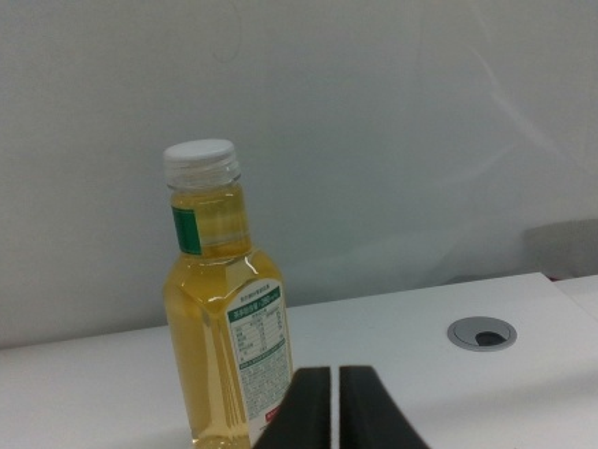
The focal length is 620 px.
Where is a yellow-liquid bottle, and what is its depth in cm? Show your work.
Location: (225, 322)
Endpoints: (166, 312), (285, 299)
Span in pixels = sqrt((285 - 166)^2 + (312 - 299)^2) = 120 px
Real span: about 6.8 cm
Distance from the camera = focal length * real span / span in pixels = 620 * 6.8 / 120 = 35.1 cm
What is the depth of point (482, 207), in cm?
63.6
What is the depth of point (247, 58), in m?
0.529
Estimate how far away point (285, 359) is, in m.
0.377
